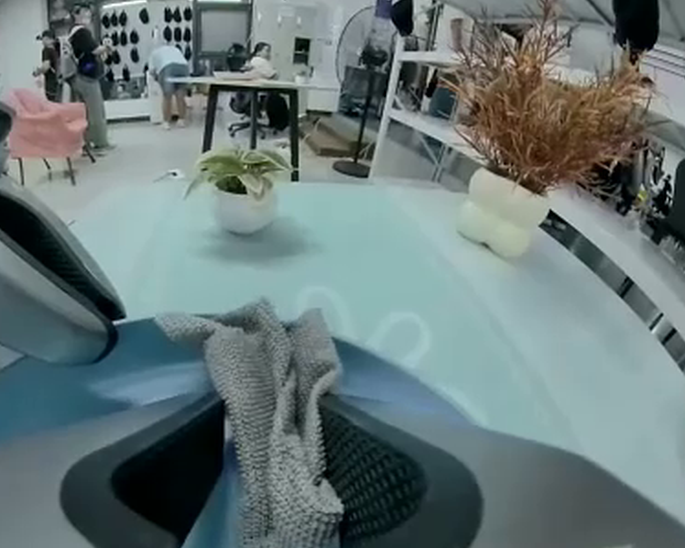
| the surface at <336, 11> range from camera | 316.6 centimeters |
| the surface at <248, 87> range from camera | 101.5 centimeters |
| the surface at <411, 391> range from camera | 12.5 centimeters |
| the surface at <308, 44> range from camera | 332.8 centimeters |
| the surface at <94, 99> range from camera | 152.8 centimeters |
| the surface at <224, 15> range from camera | 291.3 centimeters |
